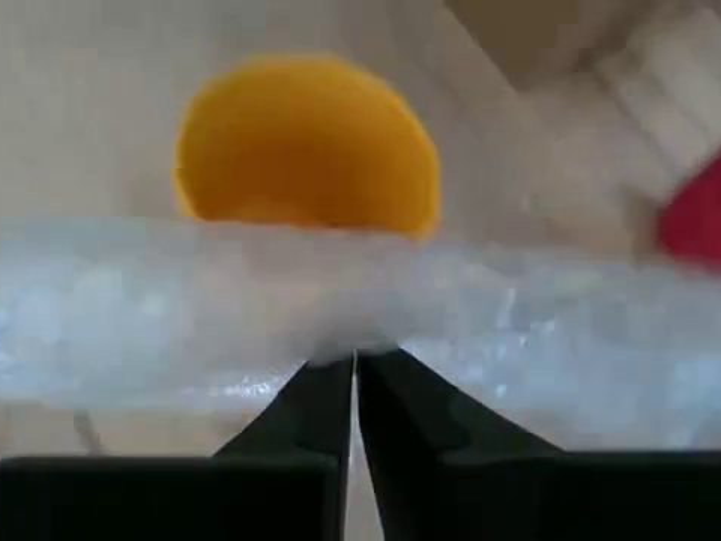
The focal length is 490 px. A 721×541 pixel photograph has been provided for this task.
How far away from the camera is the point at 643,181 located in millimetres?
330

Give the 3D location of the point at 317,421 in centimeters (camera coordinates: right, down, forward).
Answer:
(-0.6, 2.0, 6.4)

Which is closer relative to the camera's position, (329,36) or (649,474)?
(649,474)

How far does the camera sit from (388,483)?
7.9 cm

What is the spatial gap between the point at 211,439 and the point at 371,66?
23.2 centimetres

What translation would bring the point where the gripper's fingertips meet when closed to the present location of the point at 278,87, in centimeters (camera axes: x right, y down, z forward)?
(-3.0, -8.5, 6.5)

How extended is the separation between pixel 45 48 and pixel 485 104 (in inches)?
10.14

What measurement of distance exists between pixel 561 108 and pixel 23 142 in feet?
1.04

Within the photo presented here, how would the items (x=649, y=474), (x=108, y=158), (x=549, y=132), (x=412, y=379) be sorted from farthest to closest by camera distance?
1. (x=549, y=132)
2. (x=108, y=158)
3. (x=412, y=379)
4. (x=649, y=474)

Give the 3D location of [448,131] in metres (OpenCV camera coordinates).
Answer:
(0.052, -0.083, 0.298)

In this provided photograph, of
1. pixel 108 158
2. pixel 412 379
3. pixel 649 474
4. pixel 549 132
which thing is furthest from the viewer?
pixel 549 132

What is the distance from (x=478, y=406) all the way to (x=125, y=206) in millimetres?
207

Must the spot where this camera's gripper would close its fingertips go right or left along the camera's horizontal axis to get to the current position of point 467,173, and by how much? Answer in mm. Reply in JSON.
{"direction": "right", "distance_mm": 62}

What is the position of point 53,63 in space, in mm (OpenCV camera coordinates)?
(-163, -110, 242)

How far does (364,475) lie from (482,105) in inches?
9.08

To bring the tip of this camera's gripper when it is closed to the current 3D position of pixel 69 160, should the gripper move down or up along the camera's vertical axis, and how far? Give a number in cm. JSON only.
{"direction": "up", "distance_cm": 7.3}

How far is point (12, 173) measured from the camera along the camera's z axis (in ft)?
0.70

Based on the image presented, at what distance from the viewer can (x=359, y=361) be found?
0.09 meters

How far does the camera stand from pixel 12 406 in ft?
0.59

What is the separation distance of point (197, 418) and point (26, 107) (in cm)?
17.8

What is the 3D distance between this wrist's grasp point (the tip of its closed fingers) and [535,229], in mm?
210

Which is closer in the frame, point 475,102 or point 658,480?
point 658,480

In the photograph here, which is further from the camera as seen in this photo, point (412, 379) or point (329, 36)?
point (329, 36)

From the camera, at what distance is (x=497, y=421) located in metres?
0.07

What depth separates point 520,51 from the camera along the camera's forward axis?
320 millimetres

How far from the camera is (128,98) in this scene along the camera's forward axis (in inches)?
9.69

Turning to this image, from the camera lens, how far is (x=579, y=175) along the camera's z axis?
31.5 cm
